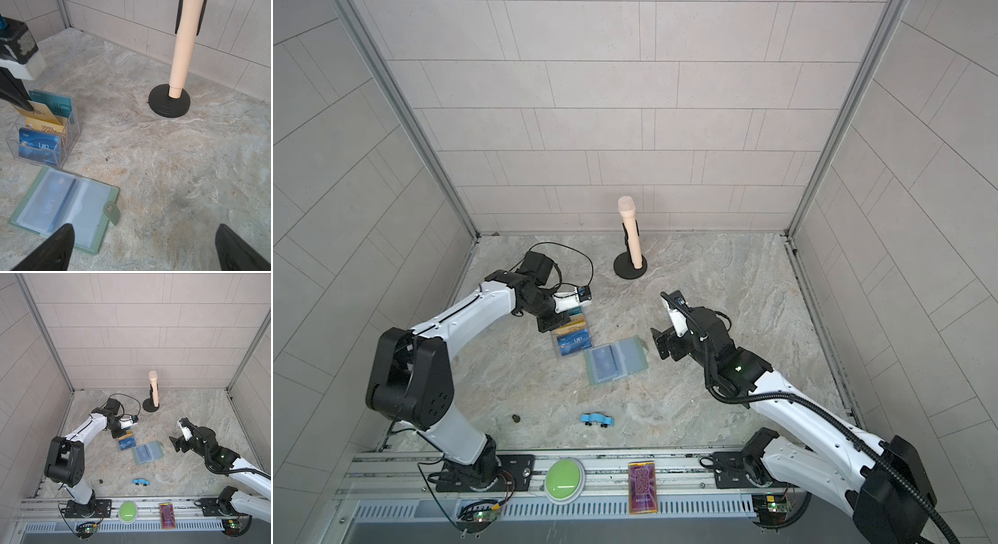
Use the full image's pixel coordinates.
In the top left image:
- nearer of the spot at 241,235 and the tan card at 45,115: The spot at 241,235.
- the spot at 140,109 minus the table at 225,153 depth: 76 mm.
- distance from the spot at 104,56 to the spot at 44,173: 433 mm.
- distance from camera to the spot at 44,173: 298 mm.
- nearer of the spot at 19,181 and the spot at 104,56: The spot at 19,181.
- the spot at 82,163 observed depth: 323 mm.
